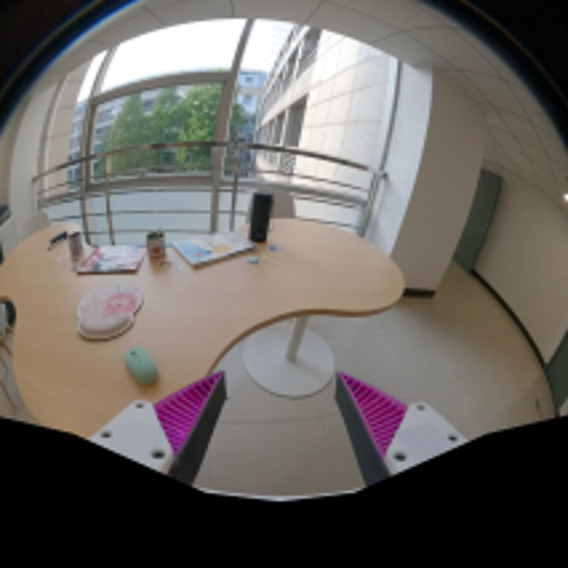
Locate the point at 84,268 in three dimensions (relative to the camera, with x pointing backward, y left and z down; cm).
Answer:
(-61.3, 73.4, -6.5)

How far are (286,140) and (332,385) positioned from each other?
7.051ft

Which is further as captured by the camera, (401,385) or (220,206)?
(220,206)

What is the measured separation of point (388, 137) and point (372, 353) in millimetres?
2021

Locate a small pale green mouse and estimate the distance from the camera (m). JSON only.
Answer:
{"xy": [140, 366], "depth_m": 0.366}

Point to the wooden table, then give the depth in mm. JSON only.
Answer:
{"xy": [236, 308], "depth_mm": 613}

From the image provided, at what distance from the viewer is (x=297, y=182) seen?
2106 millimetres

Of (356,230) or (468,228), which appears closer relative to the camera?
(356,230)

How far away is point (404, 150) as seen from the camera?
5.459 ft

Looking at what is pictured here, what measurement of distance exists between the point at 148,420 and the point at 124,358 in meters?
0.42

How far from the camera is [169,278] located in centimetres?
66.7

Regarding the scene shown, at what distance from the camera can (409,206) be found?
1.73 meters

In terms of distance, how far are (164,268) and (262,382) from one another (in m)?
0.85

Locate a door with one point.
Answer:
(484, 222)

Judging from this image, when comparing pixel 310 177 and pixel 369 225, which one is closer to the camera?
pixel 310 177

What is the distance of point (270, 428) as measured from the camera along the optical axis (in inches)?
40.55

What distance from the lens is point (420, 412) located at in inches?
3.46

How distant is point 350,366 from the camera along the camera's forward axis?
57.30 inches

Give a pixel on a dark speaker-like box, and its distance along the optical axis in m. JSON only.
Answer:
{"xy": [260, 217], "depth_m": 0.922}

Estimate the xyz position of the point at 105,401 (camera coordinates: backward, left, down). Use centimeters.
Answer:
(-30.4, 34.8, 22.6)

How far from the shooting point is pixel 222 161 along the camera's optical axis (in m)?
1.77
